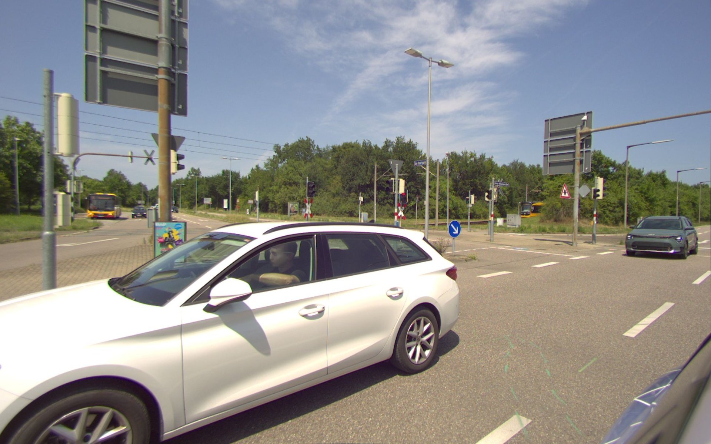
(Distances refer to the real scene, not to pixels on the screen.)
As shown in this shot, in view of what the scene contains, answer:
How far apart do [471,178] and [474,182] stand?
130 cm

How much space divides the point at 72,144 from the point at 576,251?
17.0 m

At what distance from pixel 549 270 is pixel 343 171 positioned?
53.8m

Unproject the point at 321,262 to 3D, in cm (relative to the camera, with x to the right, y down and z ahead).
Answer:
(-37, 55, 468)

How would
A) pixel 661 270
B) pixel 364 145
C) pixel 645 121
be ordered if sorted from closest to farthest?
pixel 661 270 → pixel 645 121 → pixel 364 145

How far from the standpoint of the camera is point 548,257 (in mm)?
13313

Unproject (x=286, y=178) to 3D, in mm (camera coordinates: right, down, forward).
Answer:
(-12549, -7300, 71822)

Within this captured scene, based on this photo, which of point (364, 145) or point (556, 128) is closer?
point (556, 128)

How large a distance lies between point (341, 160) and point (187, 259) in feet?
191

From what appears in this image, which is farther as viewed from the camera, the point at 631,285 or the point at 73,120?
the point at 631,285

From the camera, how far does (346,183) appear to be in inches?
2409

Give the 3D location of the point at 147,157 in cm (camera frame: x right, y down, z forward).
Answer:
(-1652, -476, 2993)

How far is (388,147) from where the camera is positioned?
63461mm

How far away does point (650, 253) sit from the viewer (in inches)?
582

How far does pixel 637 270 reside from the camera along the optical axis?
10.1 metres

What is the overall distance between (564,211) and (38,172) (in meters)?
60.1

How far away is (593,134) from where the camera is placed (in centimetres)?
1847

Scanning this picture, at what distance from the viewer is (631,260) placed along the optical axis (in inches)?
488

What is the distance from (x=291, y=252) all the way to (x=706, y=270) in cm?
1256

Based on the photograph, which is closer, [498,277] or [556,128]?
[498,277]

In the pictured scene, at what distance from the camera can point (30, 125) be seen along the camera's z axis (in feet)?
124

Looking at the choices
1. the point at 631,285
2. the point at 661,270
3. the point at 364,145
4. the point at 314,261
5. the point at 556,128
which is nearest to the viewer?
the point at 314,261

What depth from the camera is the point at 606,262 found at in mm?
12021
